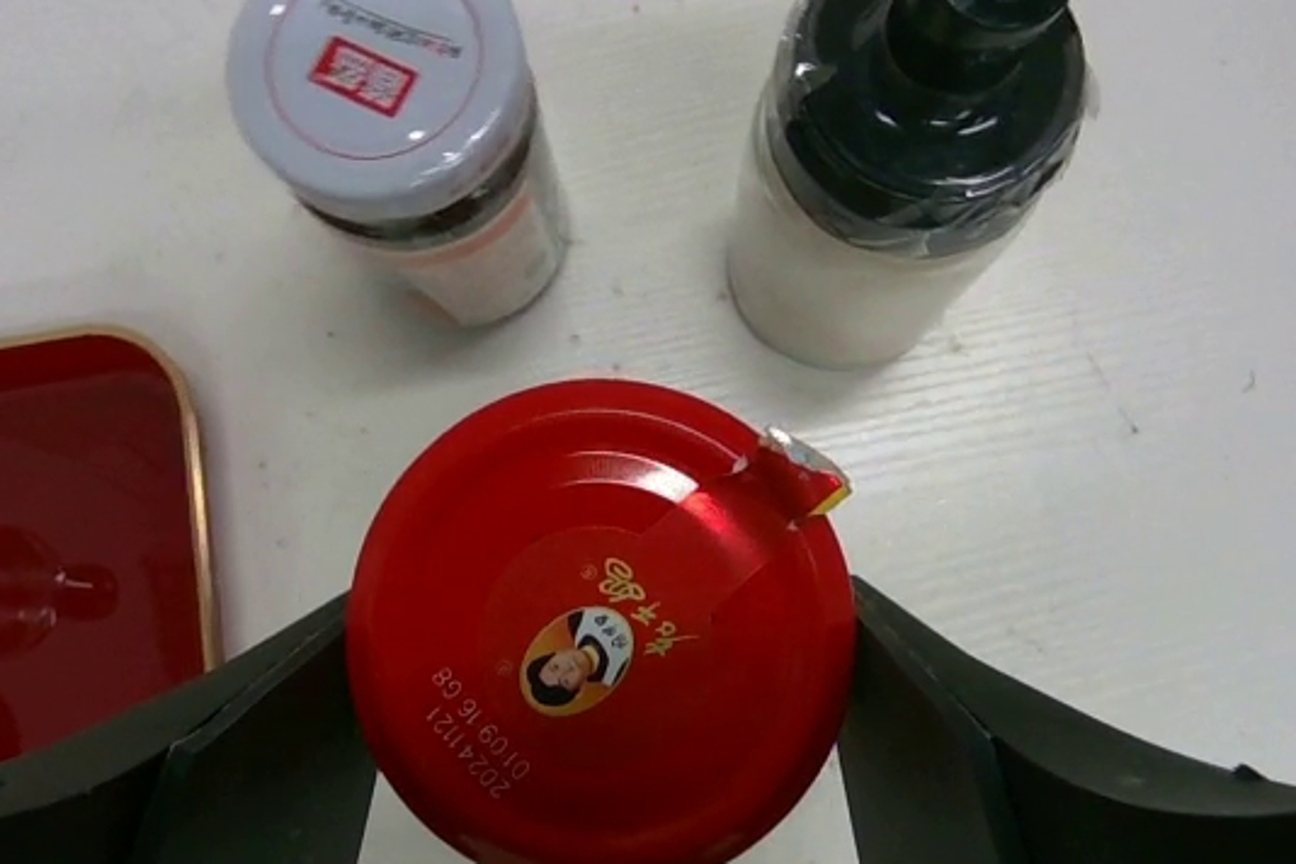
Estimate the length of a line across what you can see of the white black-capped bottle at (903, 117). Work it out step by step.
Real size ≈ 5.7 cm
Opposite edges: (769, 75), (1063, 168)
Apparent size = √((1063 − 769)² + (168 − 75)²) = 308 px
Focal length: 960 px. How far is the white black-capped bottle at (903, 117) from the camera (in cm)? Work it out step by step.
Depth = focal length × real size ÷ apparent size = 960 × 5.7 ÷ 308 = 17.8 cm
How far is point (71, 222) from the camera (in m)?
0.29
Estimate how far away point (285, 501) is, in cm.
27.8
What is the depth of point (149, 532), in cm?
27.5
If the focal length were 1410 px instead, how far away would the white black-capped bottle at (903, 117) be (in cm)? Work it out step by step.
Depth = focal length × real size ÷ apparent size = 1410 × 5.7 ÷ 308 = 26.1 cm
